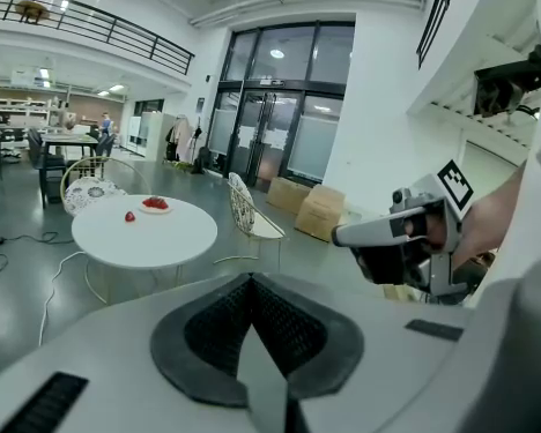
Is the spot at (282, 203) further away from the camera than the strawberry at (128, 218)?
Yes
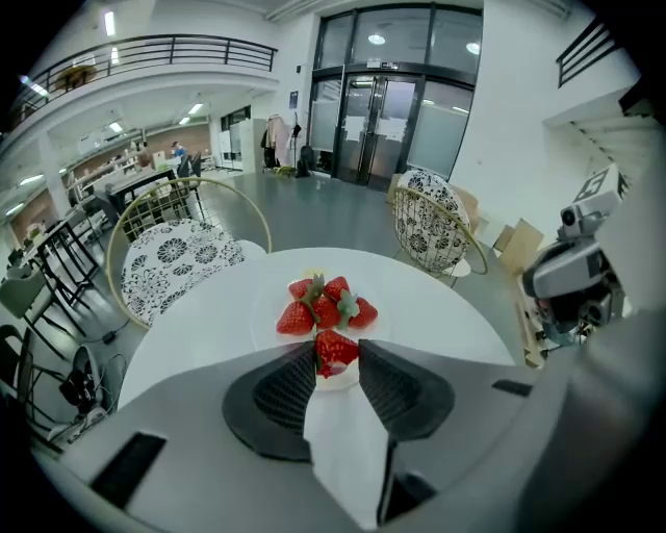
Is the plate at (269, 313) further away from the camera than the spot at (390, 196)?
No
